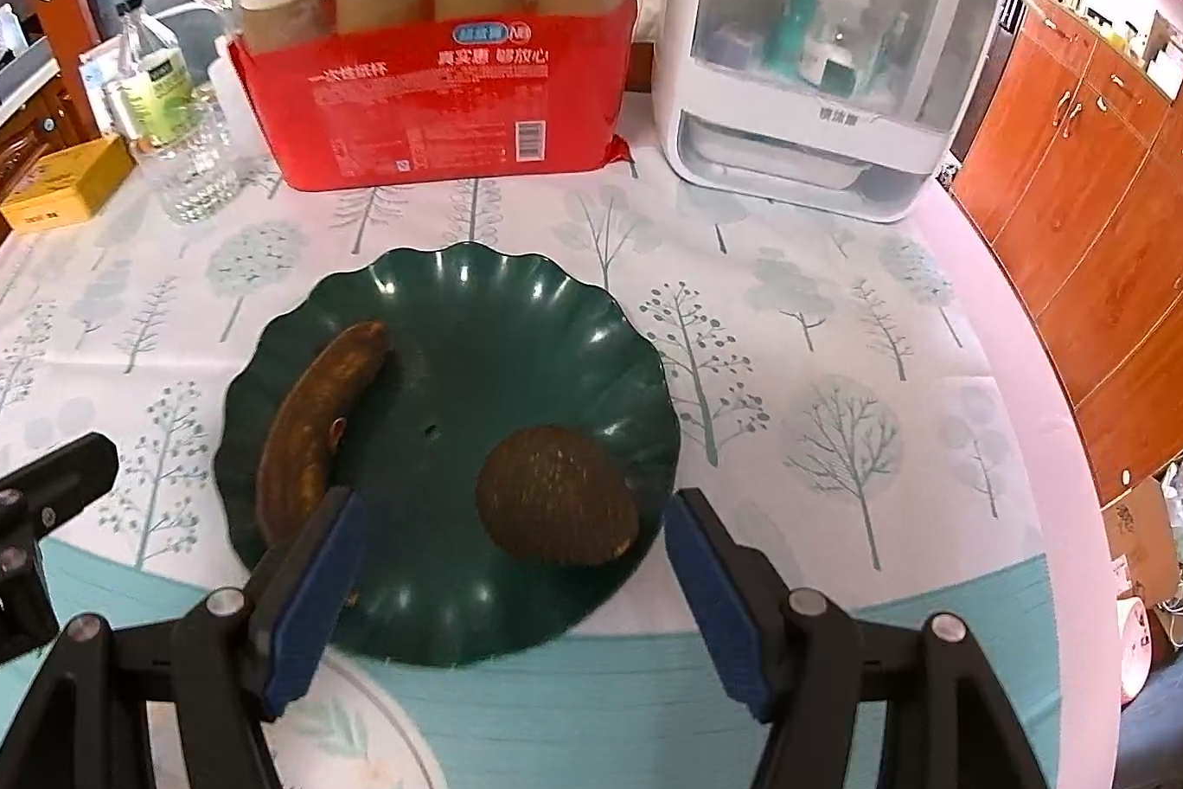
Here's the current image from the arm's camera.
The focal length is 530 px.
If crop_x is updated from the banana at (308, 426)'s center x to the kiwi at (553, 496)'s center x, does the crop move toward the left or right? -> right
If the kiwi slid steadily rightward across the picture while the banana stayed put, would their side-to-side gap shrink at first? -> no
